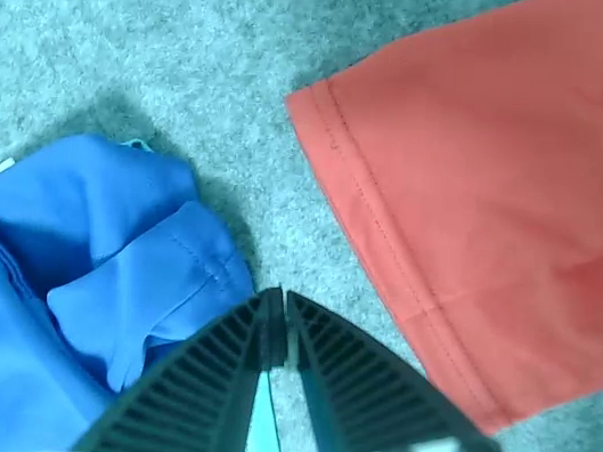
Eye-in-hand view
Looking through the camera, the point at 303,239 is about twenty-one centimetres away.
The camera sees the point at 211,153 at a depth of twenty centimetres.
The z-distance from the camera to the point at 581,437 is twenty-three centimetres.
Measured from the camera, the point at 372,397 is nine centimetres away.
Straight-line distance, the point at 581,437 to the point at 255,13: twenty-three centimetres.
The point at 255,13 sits eighteen centimetres from the camera.
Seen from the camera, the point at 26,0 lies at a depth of eighteen centimetres.
